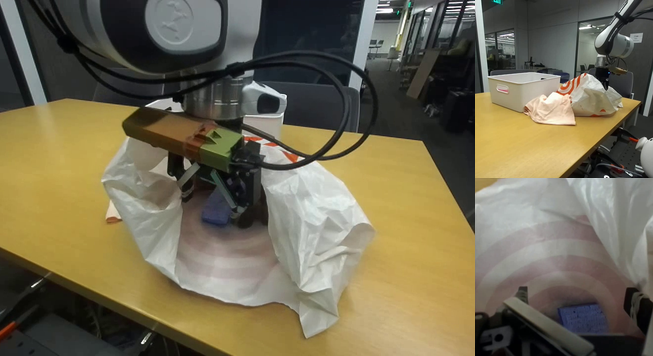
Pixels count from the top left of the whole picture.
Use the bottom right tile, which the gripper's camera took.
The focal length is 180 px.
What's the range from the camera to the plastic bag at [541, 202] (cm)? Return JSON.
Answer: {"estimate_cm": 19.9}
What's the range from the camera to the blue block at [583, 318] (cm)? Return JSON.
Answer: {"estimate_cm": 24.3}
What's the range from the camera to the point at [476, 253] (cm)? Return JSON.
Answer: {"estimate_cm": 20.4}
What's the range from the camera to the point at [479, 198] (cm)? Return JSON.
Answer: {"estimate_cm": 18.0}
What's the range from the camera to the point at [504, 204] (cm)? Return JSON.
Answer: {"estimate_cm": 19.0}
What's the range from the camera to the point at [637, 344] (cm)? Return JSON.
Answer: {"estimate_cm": 9.3}
